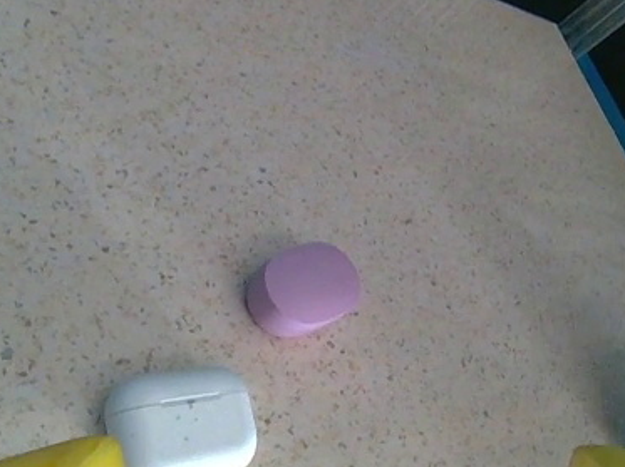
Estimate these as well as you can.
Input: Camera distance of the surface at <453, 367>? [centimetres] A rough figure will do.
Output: Depth: 38 centimetres.
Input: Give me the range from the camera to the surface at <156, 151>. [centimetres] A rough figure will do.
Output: About 33 centimetres from the camera.
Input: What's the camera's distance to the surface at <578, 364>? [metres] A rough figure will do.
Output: About 0.46 metres from the camera.
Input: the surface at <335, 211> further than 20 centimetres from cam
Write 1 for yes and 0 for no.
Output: 1
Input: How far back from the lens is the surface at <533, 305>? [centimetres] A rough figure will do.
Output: Close to 46 centimetres.
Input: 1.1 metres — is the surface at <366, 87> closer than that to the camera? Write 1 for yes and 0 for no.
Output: 1
